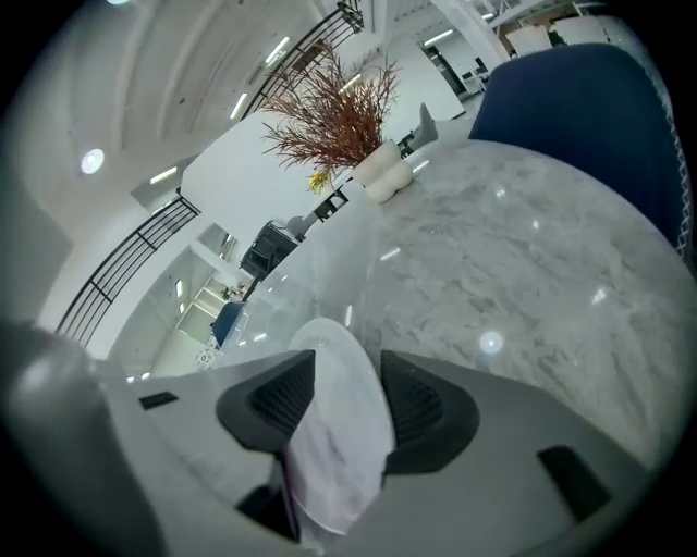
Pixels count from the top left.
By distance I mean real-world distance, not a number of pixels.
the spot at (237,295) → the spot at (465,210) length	271 cm
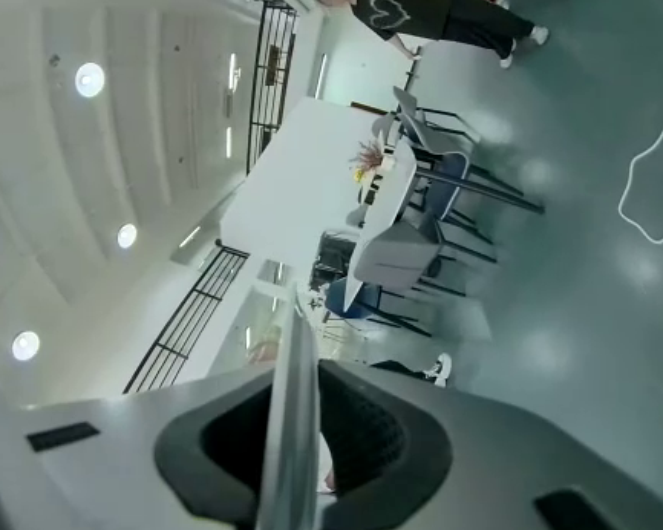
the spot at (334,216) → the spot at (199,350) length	396 cm
